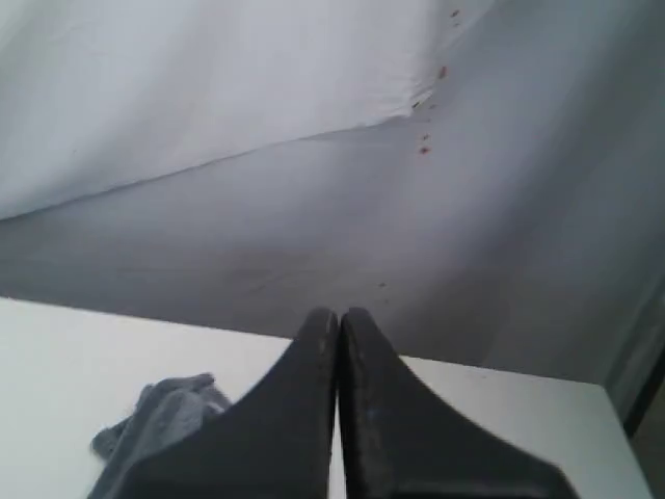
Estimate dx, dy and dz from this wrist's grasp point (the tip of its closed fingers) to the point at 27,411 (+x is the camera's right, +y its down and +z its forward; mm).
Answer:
(-292, 140, 374)

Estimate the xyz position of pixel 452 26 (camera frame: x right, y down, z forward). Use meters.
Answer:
(0.174, -0.292, 0.742)

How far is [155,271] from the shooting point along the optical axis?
3.114 feet

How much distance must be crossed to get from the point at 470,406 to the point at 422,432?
55.9cm

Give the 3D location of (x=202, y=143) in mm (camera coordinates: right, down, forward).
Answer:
(-211, -139, 839)

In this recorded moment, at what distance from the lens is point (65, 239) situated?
92.6cm

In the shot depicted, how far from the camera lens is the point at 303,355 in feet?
0.300

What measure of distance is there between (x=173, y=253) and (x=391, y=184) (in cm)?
41.2

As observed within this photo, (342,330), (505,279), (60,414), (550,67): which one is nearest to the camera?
(342,330)

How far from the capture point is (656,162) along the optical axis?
0.793 meters

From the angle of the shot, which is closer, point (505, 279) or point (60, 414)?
point (60, 414)

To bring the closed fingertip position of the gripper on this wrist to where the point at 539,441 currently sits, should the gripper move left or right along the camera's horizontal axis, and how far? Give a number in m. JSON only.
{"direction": "right", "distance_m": 0.220}

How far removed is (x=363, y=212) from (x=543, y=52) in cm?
36.7

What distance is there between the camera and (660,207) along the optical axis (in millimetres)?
826

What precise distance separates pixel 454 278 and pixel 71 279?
0.711m

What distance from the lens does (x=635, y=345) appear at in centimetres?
94.3

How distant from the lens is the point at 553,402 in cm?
60.0

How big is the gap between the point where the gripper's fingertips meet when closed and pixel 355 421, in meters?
0.043

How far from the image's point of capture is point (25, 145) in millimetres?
844

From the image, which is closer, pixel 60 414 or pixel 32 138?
pixel 60 414

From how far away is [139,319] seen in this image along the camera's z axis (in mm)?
616

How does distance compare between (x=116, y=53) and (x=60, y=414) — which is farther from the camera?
(x=116, y=53)

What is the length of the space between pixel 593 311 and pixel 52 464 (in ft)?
2.858

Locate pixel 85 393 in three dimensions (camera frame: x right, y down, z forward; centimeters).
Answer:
(-24.7, 16.5, 52.0)

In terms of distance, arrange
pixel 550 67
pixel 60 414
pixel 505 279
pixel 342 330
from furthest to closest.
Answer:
pixel 505 279 → pixel 550 67 → pixel 60 414 → pixel 342 330

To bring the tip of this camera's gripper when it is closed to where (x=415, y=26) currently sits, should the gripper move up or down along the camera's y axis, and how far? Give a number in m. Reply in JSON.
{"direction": "up", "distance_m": 0.321}

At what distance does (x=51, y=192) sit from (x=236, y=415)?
0.938 metres
